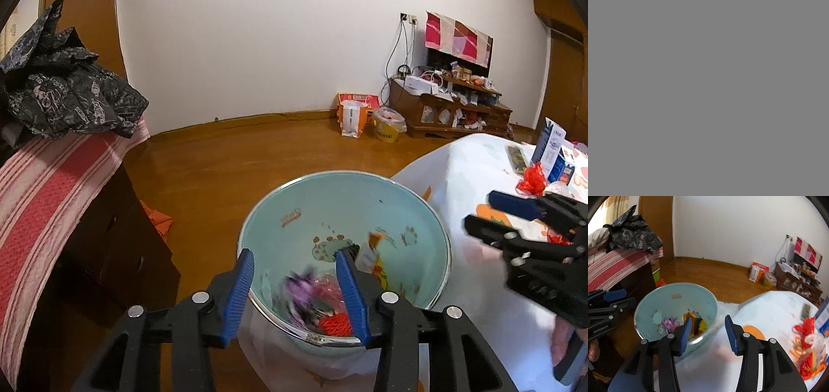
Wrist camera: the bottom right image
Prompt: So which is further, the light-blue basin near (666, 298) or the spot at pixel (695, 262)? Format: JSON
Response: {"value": "spot at pixel (695, 262)"}

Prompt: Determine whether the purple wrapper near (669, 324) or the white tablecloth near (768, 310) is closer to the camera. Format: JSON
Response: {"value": "white tablecloth"}

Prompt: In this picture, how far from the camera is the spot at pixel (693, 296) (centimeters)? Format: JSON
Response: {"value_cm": 32.0}

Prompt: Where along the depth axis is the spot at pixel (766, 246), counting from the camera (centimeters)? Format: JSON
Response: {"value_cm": 137.7}

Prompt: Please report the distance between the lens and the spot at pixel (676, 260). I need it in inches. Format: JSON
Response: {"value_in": 85.1}

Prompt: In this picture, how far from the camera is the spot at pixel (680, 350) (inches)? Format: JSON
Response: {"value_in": 2.6}

